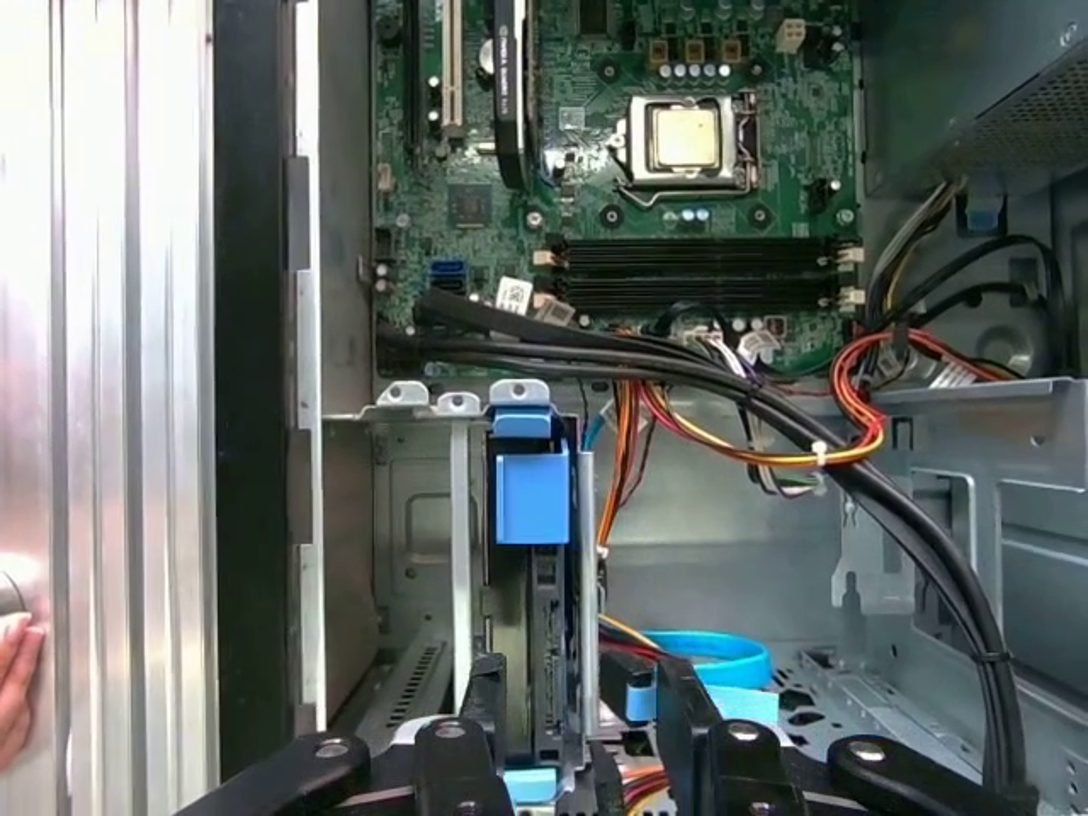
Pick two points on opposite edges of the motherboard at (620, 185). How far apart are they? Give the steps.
True span ≈ 24.3 cm
Edges: (374, 185), (854, 185)
Apparent span = 854 - 374 = 480 px
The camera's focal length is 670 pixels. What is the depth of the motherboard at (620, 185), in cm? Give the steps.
Distance from the camera = focal length * true span / apparent span = 670 * 24.3 / 480 = 33.9 cm
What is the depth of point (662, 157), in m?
0.34
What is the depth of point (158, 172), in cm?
35.5
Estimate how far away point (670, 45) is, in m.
0.34
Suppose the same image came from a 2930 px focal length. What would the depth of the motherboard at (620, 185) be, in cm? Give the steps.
Distance from the camera = focal length * true span / apparent span = 2930 * 24.3 / 480 = 148.3 cm
